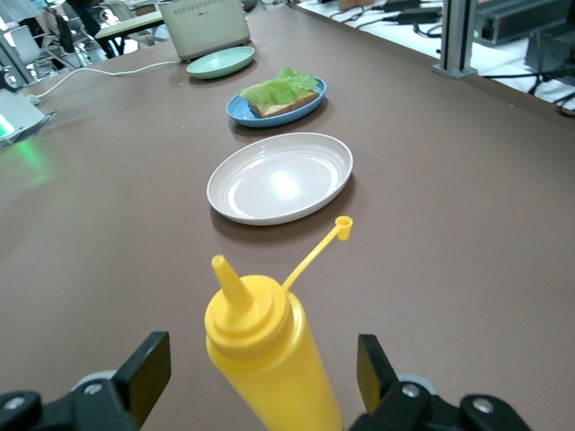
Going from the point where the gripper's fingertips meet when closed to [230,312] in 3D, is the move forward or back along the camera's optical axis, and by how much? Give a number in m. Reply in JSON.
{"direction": "back", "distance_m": 0.019}

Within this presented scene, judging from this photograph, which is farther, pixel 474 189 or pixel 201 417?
pixel 474 189

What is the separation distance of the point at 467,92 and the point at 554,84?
0.393 feet

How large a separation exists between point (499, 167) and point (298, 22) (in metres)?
1.058

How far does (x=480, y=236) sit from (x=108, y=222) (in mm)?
485

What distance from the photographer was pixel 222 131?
0.664 metres

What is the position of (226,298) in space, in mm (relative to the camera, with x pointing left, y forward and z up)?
(26, 144, -34)

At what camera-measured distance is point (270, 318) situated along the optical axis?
14.4cm

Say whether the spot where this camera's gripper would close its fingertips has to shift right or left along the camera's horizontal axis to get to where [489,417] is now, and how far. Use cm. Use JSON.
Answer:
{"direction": "right", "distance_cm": 6.4}

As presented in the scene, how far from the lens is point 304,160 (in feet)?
1.663

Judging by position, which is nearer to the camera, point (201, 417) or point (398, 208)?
point (201, 417)

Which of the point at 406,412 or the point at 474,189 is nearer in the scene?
the point at 406,412

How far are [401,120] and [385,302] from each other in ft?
1.125

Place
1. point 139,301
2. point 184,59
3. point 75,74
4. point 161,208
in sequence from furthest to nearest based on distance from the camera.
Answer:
point 75,74, point 184,59, point 161,208, point 139,301

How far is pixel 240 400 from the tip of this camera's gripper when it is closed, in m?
0.139

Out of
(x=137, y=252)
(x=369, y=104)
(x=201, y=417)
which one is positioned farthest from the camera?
(x=369, y=104)

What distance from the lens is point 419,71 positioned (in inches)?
26.81

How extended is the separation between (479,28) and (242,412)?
841 mm

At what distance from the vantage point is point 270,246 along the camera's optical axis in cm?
39.4

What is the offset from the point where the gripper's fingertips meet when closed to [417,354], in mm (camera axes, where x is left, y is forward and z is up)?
(-109, 104, -47)

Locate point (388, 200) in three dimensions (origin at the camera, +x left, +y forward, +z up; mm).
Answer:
(-116, 410, 19)

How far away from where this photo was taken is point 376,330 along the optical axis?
0.951 feet

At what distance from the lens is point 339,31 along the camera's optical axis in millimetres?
1024

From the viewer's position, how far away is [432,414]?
0.099 meters

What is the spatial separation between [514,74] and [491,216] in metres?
0.333

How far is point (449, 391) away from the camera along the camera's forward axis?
24.3 cm

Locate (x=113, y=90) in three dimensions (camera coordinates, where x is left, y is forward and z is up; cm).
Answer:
(54.7, 106.9, 39.4)
